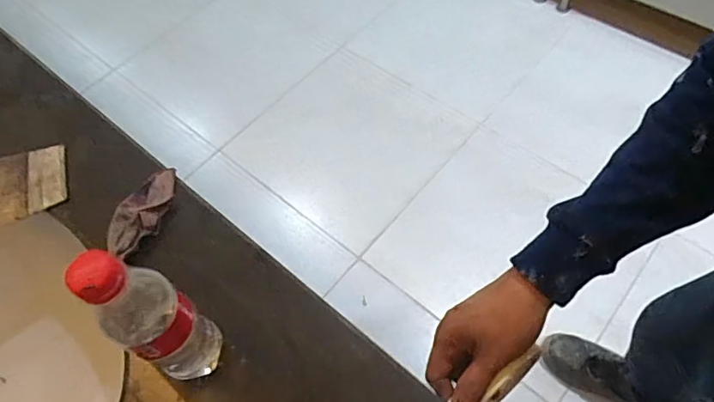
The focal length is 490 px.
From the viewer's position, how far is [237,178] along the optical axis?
1.55 m

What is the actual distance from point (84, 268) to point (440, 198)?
1280mm

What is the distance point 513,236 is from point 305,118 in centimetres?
75.5

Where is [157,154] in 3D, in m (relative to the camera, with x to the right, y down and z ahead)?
(-0.639, -0.150, 1.572)

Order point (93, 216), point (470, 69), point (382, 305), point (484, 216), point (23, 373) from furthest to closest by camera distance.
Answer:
point (470, 69) → point (484, 216) → point (382, 305) → point (23, 373) → point (93, 216)

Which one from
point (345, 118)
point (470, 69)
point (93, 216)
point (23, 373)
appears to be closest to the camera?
point (93, 216)

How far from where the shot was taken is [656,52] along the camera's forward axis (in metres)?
1.70

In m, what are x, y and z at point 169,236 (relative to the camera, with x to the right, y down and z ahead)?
(-0.199, 0.038, 0.521)

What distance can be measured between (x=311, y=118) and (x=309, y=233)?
40.2cm

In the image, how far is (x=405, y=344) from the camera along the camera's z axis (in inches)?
49.68

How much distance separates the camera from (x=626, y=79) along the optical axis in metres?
1.69

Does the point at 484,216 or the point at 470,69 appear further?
the point at 470,69

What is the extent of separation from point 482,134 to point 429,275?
516 mm

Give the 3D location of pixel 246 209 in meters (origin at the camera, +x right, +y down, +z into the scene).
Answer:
(-0.332, 0.025, 1.479)

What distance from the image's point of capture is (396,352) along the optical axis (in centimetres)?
124.7

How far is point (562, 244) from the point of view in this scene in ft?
1.32

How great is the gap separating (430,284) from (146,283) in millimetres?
1102

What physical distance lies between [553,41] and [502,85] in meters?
0.28

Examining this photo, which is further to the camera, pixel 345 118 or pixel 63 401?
pixel 345 118

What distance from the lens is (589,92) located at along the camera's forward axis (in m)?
1.69

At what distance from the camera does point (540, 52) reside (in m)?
1.92

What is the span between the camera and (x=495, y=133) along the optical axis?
5.280 ft

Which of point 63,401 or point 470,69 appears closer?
point 63,401
